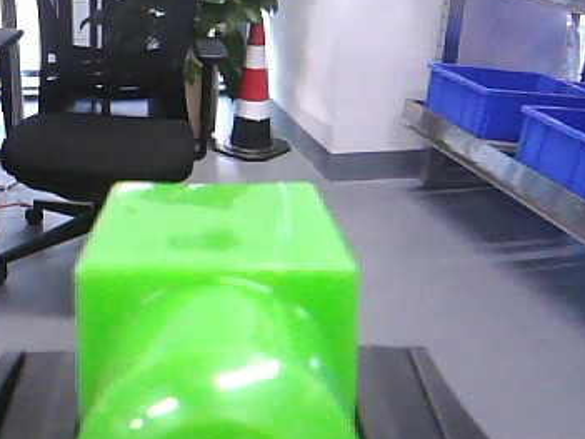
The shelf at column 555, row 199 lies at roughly 217.0 cm from the camera.
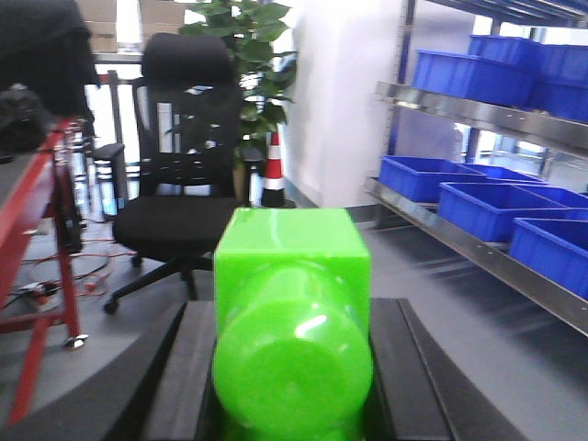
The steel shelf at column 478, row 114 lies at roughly 174.1 cm from the camera.
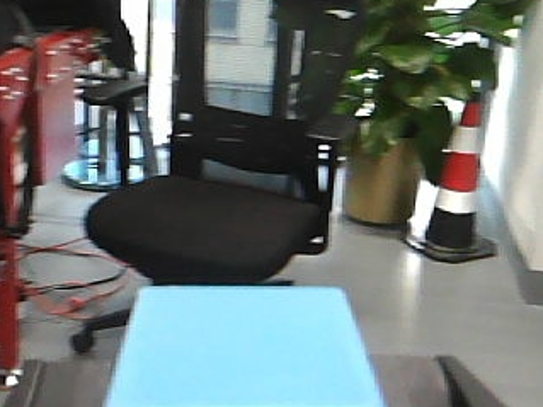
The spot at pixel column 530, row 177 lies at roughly 249.8 cm from the camera.
